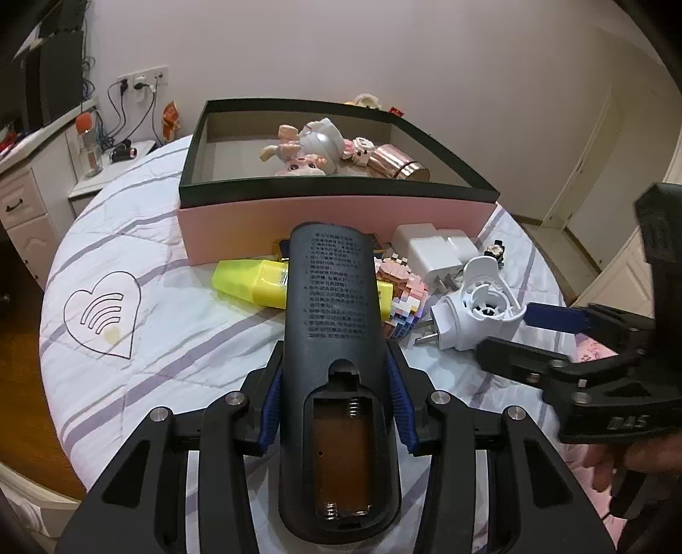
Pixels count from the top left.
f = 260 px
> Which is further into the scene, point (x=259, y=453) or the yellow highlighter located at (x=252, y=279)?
The yellow highlighter located at (x=252, y=279)
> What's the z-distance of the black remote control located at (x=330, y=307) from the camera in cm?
10.7 cm
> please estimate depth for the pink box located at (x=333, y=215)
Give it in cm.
17.6 cm
